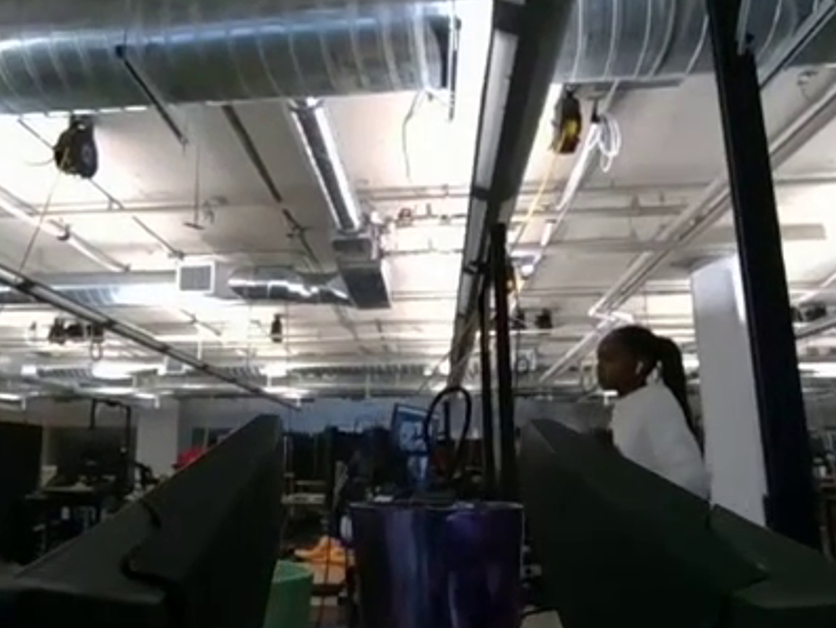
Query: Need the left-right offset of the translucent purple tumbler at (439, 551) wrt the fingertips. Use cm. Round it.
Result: 3 cm right
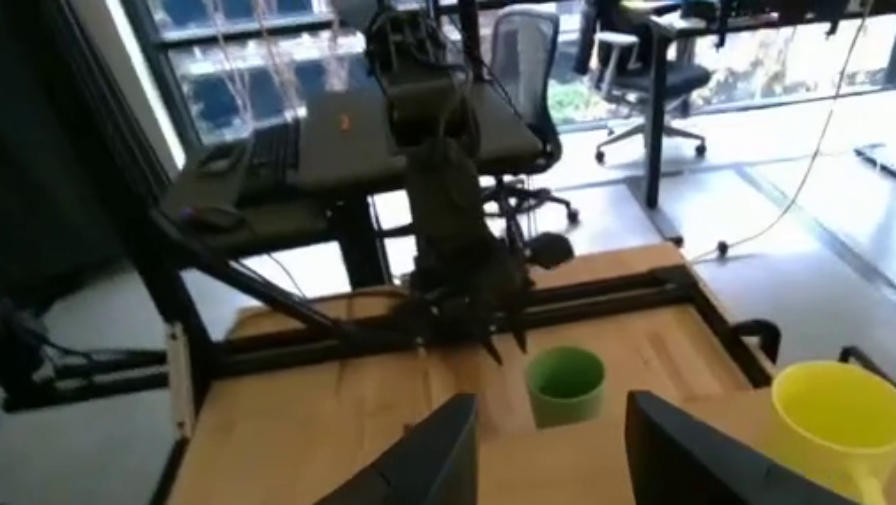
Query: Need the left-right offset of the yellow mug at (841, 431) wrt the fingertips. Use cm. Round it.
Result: 24 cm right
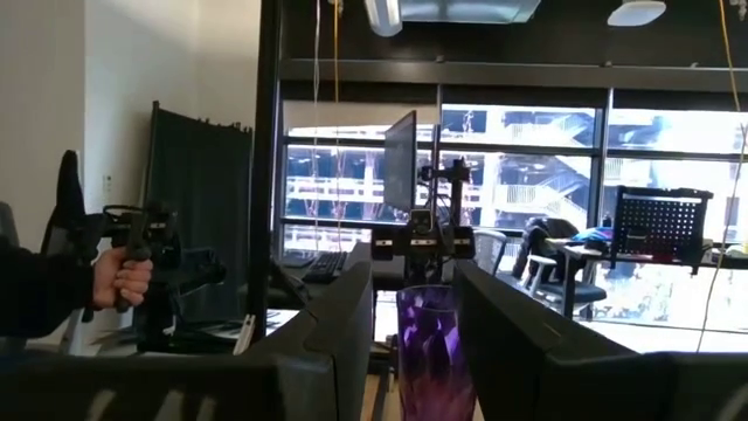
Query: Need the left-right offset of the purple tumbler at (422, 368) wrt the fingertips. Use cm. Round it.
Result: 3 cm right
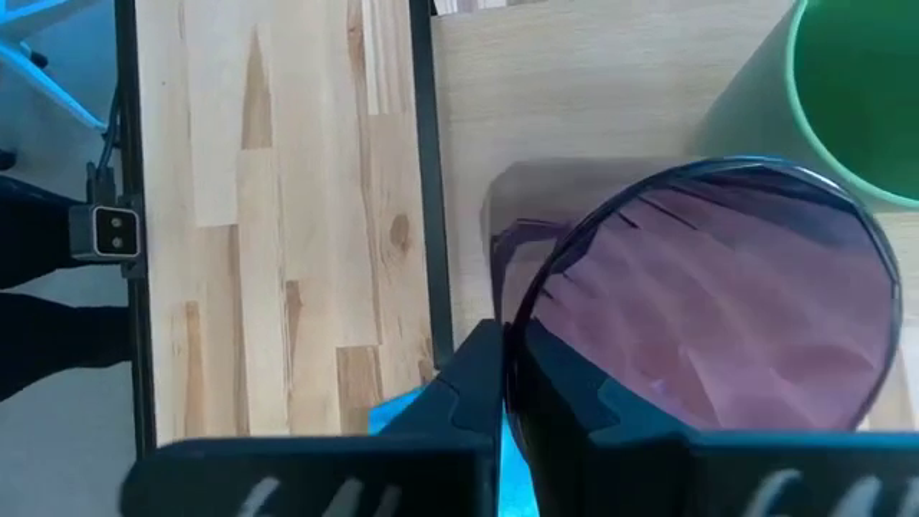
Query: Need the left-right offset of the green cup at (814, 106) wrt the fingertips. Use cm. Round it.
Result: 15 cm right
